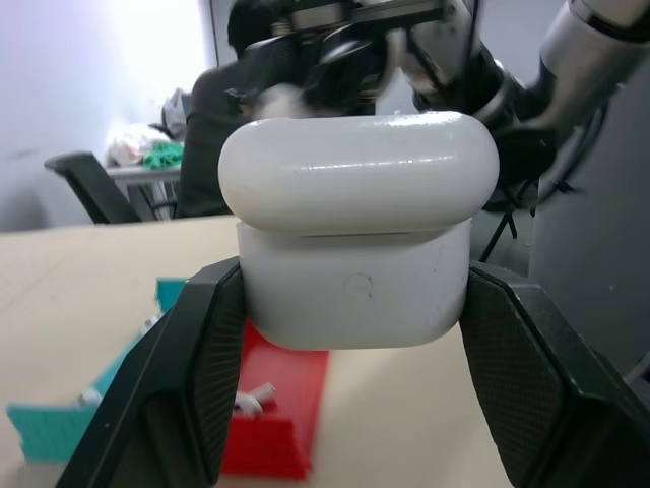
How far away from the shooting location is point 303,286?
8.5 centimetres

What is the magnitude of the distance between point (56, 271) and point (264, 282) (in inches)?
20.36

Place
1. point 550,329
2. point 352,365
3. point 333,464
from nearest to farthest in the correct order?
1. point 550,329
2. point 333,464
3. point 352,365

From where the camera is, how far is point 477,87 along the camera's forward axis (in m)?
0.302

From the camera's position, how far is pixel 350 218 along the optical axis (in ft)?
0.245

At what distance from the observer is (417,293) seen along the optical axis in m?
0.084

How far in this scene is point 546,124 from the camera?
1.041 ft

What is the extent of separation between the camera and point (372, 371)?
0.282 m

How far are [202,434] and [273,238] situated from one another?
3.8cm

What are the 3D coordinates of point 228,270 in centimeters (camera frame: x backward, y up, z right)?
(-8.9, -0.6, -2.1)

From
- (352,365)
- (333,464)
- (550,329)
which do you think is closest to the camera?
(550,329)

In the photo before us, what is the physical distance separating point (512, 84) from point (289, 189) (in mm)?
308

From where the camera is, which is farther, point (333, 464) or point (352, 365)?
point (352, 365)

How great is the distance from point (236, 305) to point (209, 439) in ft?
0.089

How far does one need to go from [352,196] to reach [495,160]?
1.22 inches

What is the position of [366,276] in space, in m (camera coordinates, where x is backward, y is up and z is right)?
(-0.083, -0.006, 0.009)

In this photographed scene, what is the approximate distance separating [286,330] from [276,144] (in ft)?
0.132

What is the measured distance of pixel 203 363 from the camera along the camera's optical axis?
6.4 centimetres

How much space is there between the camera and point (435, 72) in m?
0.290

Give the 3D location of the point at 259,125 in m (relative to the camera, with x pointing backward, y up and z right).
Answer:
(-0.083, 0.025, -0.013)

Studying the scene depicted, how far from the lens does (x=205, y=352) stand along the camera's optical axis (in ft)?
0.214

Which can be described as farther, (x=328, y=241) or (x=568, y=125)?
(x=568, y=125)
